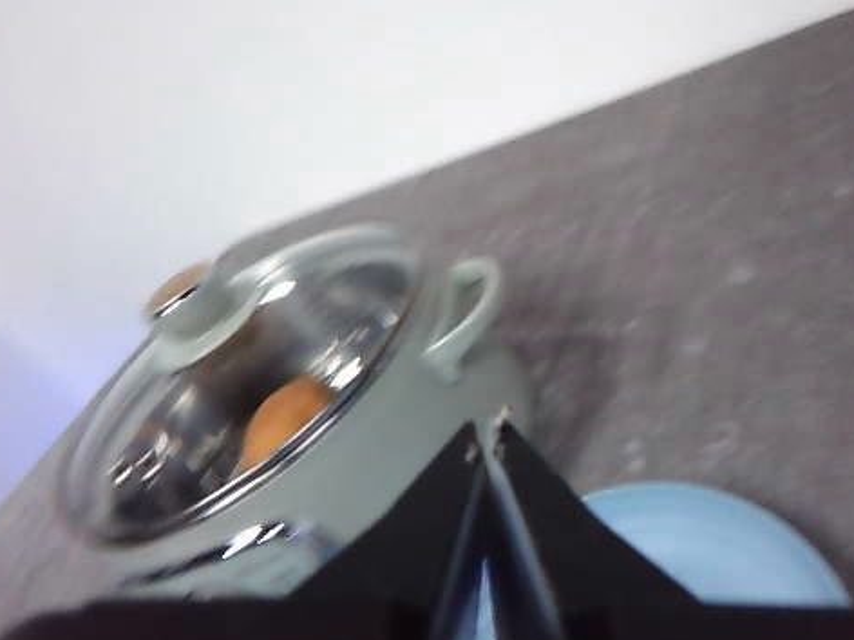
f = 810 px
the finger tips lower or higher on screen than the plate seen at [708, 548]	higher
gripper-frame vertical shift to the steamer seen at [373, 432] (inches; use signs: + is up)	-5
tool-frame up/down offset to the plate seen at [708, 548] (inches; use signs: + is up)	-7
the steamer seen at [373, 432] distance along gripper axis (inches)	8
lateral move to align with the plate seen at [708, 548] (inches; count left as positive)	-4
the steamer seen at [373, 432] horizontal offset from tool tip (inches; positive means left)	2
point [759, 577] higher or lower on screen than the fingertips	lower
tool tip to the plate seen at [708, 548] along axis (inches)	7
